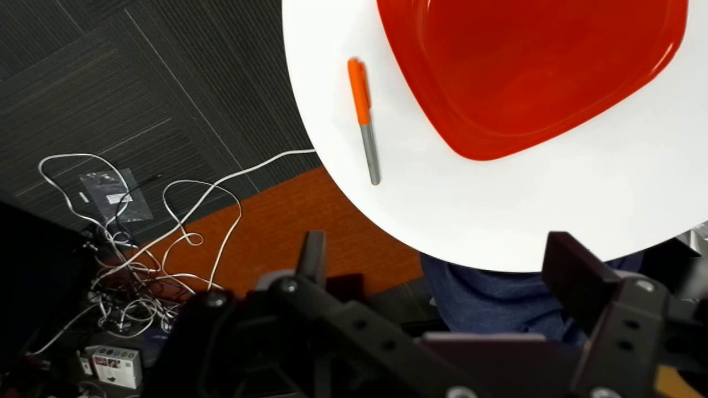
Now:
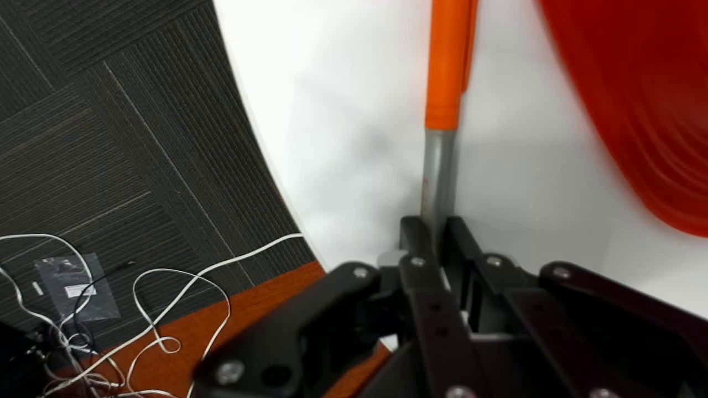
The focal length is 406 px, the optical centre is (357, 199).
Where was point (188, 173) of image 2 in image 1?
[201, 103]
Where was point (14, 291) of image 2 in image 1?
[65, 199]
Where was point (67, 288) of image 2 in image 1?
[108, 197]
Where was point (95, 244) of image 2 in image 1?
[129, 161]
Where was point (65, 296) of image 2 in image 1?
[107, 202]
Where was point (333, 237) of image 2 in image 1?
[330, 159]
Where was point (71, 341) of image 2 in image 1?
[115, 238]
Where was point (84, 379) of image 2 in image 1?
[128, 266]
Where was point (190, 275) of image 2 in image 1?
[208, 185]
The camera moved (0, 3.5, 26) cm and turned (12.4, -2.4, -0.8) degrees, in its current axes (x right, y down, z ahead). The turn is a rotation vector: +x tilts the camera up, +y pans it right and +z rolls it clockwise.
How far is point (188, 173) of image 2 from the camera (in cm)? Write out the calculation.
Match in image 1: (201, 103)
Lens distortion: small
Without the rotation = (201, 103) rotated by (-12.4, 2.4, 0.8) degrees = (225, 191)
Disparity in x = 225 − 188 = 37 px
Pixels from centre = 225 − 357 = -132 px
Depth = (focal length × move right − pixels from centre × move ahead) / disparity = (406 × 0 − (-132) × 26) / 37 = (0 − (-3432)) / 37 = 3432 / 37 = 92.8 cm
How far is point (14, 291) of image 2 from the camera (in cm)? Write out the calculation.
Match in image 1: (65, 199)
Lens distortion: small
Without the rotation = (65, 199) rotated by (-12.4, 2.4, 0.8) degrees = (83, 283)
Disparity in x = 83 − 14 = 69 px
Pixels from centre = 83 − 357 = -274 px
Depth = (focal length × move right − pixels from centre × move ahead) / disparity = (406 × 0 − (-274) × 26) / 69 = (0 − (-7124)) / 69 = 7124 / 69 = 103.2 cm
